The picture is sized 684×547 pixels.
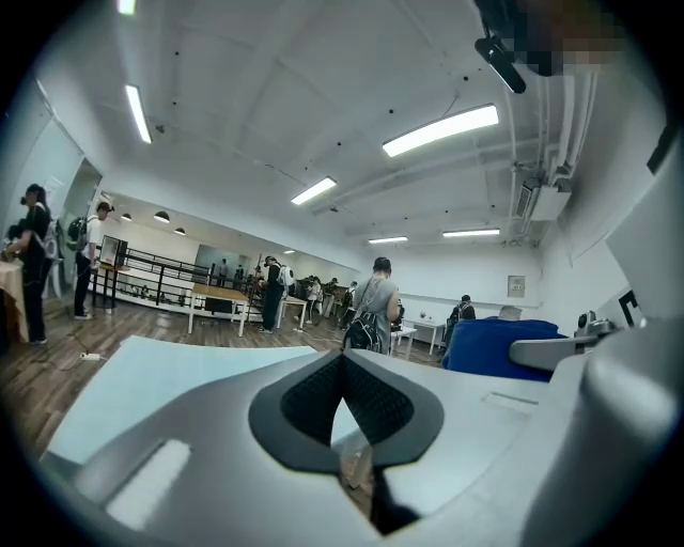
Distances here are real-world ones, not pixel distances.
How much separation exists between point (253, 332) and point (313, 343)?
1.258 m

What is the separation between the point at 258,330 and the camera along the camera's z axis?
3096 mm

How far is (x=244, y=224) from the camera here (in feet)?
11.295

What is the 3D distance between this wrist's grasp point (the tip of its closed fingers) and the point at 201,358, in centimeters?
93.2

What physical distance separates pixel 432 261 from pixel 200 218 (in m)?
6.087

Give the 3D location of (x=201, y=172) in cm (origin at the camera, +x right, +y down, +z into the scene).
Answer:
(-302.5, -213.6, 254.7)

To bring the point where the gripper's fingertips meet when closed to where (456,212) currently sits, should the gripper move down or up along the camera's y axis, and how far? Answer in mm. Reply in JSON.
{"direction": "up", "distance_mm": 1353}

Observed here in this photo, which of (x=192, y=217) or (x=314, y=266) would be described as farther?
(x=314, y=266)

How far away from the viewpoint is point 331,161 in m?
2.744

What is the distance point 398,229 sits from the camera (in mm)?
4484

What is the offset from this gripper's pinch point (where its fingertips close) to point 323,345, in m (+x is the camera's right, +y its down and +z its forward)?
(-0.360, 1.546, 3.097)

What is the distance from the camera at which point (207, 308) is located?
3.250m

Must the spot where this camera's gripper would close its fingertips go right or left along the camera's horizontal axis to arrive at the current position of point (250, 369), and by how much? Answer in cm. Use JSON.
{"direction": "left", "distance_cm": 45.7}

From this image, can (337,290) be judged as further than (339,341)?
Yes

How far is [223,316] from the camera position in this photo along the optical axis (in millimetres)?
3119

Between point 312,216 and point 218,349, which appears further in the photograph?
point 312,216

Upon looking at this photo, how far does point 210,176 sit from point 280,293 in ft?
10.111

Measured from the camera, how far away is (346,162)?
8.874ft

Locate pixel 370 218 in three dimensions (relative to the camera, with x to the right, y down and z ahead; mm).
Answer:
(844, -1440, 4334)

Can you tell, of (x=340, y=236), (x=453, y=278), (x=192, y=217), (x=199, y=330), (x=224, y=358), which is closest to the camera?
(x=224, y=358)

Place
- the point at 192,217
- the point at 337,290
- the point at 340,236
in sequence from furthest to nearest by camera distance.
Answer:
the point at 337,290 > the point at 340,236 > the point at 192,217

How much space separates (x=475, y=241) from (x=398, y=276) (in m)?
2.527

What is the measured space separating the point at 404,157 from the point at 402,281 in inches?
143.40

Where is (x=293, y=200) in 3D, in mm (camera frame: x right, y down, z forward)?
(-896, -1344, 2898)

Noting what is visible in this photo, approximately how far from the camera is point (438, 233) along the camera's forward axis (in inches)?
159.19

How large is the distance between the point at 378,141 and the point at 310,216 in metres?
2.983

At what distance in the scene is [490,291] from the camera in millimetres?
3247
